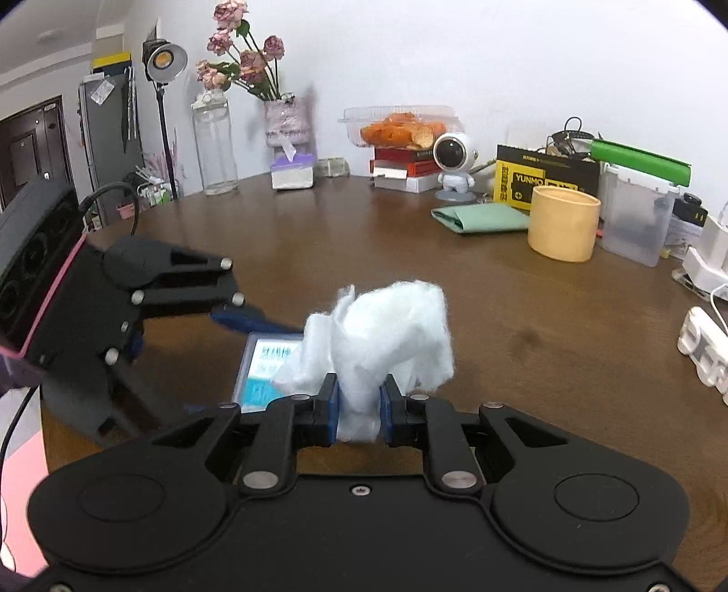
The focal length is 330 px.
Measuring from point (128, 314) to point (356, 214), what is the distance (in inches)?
17.98

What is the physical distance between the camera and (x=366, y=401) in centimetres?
13.2

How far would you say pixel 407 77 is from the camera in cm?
68.5

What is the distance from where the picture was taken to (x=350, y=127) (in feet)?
2.282

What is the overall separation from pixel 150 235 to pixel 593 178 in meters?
0.844

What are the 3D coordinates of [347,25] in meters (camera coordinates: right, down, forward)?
(-0.025, -0.768, 0.709)

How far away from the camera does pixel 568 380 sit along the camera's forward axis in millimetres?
205

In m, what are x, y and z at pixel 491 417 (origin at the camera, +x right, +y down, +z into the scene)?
(0.035, 0.030, 0.080)

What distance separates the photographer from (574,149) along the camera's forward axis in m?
0.473

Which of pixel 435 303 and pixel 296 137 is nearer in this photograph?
pixel 435 303

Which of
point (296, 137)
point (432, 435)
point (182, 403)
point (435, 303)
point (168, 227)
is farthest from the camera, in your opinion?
point (296, 137)

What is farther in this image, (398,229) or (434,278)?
(398,229)

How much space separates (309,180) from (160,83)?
108.3 cm

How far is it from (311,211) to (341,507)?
23.75 inches

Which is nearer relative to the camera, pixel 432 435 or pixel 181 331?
pixel 432 435

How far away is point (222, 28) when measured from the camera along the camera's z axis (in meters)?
0.658

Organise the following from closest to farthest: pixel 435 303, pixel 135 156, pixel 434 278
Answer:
pixel 435 303 < pixel 434 278 < pixel 135 156

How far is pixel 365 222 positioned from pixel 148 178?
239.2cm

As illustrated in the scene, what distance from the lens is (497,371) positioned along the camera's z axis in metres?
0.223

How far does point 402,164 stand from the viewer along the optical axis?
26.77 inches

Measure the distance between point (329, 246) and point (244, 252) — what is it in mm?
119

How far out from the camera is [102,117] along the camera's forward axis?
6.892 feet

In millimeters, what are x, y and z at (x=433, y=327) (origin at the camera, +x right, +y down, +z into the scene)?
(35, 11, 149)
